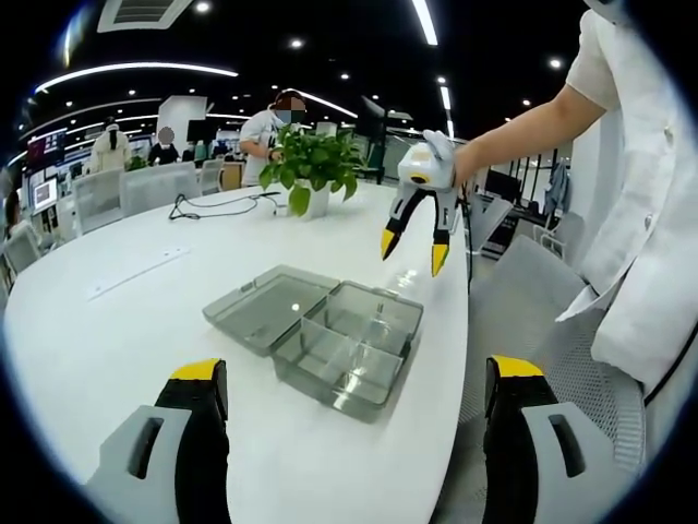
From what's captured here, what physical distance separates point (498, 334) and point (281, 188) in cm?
124.0

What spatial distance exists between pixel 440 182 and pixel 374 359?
243 mm

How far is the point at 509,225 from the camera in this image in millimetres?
2532

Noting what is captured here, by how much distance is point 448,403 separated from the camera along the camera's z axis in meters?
0.197

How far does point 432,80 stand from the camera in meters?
3.132

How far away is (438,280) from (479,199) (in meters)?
3.184

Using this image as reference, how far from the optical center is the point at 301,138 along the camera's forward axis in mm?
654

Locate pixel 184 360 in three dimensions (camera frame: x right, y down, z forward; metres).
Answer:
(-0.195, 0.116, 0.193)

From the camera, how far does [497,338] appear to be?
258 mm

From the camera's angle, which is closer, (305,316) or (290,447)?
(290,447)

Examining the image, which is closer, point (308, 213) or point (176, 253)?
point (176, 253)

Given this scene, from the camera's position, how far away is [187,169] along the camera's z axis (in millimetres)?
891

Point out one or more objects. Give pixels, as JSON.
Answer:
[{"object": "box", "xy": [349, 345]}]

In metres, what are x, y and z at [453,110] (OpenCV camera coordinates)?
(2.197, -3.323, 3.961)

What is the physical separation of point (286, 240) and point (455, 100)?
5001 millimetres

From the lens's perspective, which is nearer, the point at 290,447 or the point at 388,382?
the point at 290,447

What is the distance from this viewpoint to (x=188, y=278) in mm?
336

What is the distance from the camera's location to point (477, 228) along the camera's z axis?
139.9 cm
